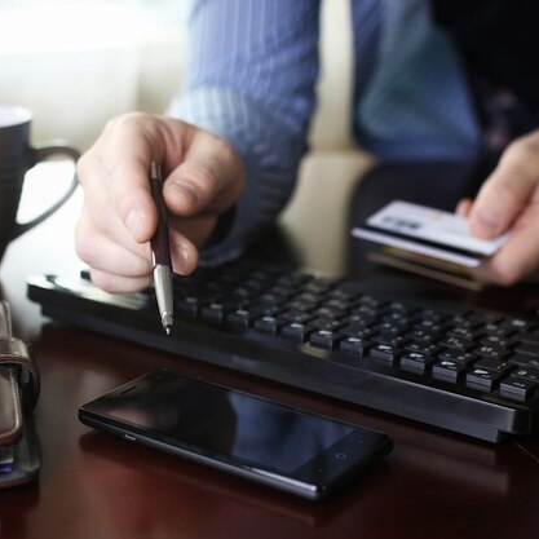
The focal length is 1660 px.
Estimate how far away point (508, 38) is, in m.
1.335
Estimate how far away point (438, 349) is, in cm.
75.4
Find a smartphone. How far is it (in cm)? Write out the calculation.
Position in the image: (239, 432)
Endpoints: (82, 406), (379, 460)
Apparent size = √((379 − 82)² + (460 − 406)²) = 302 px
Actual size ≈ 12.7 cm
Depth = focal length × actual size ÷ apparent size = 1660 × 12.7 ÷ 302 = 69.8 cm
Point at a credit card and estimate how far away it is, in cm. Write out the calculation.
Position in the image: (428, 233)
Endpoints: (354, 228), (498, 248)
Apparent size = √((498 − 354)² + (248 − 228)²) = 145 px
Actual size ≈ 8.7 cm
Depth = focal length × actual size ÷ apparent size = 1660 × 8.7 ÷ 145 = 99.6 cm
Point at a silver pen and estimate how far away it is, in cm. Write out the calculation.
Position in the image: (162, 251)
Endpoints: (154, 162), (167, 334)
Apparent size = √((167 − 154)² + (334 − 162)²) = 172 px
Actual size ≈ 8.0 cm
Depth = focal length × actual size ÷ apparent size = 1660 × 8.0 ÷ 172 = 77.2 cm
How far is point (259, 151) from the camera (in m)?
1.058
